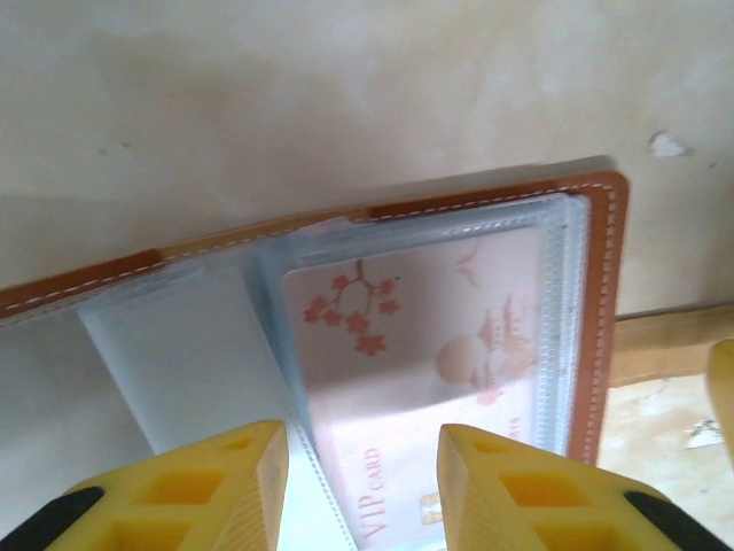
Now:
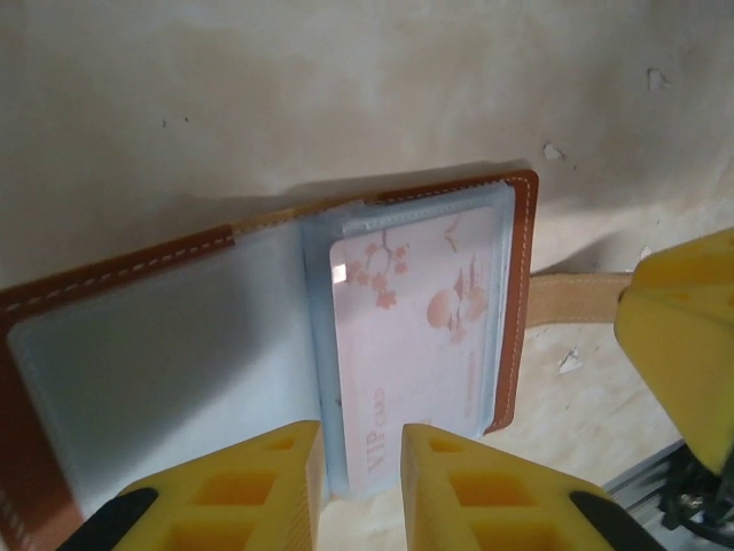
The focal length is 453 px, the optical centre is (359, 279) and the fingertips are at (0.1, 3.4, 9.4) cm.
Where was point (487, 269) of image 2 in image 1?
[534, 312]
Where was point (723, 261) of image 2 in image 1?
out of view
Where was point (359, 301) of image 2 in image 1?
[329, 344]
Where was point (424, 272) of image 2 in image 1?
[427, 313]
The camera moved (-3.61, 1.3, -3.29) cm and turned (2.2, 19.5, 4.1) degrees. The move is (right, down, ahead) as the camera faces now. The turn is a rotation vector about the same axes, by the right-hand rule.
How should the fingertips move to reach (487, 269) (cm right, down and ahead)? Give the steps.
In image 1: (534, 312)
Lens distortion: small
With the camera's turn undone = (534, 312) rotated by (-2.2, -19.5, -4.1) degrees = (375, 320)
Shift in x = 375 - 487 = -112 px
Pixels from centre = 375 - 359 = 16 px
Depth = (focal length × move right - pixels from centre × move ahead) / shift = (453 × (-3.61) - 16 × (-3.29)) / (-112) = (-1635.33 - (-52.64)) / (-112) = -1582.69 / (-112) = 14.1 cm
Right of the camera = (x - centre x) × depth / focal length = (487 - 359) × 14.1 / 453 = 4.0 cm
Down from the camera = (y - centre y) × depth / focal length = (269 - 279) × 14.1 / 453 = -0.3 cm
Offset = (right, down, depth) - fingertips = (4.0, -0.3, 14.1) - (0.1, 3.4, 9.4) = (3.9, -3.7, 4.7) cm
Between the fingers? no
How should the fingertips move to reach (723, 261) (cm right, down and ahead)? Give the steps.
In image 1: out of view, so can't triangulate
Depth by eye ≈ 11.9 cm
Right of the camera = (x - centre x) × depth / focal length = (723 - 359) × 11.9 / 453 = 9.6 cm
Down from the camera = (y - centre y) × depth / focal length = (261 - 279) × 11.9 / 453 = -0.5 cm
Offset = (right, down, depth) - fingertips = (9.6, -0.5, 11.9) - (0.1, 3.4, 9.4) = (9.5, -3.9, 2.5) cm
Between the fingers? no
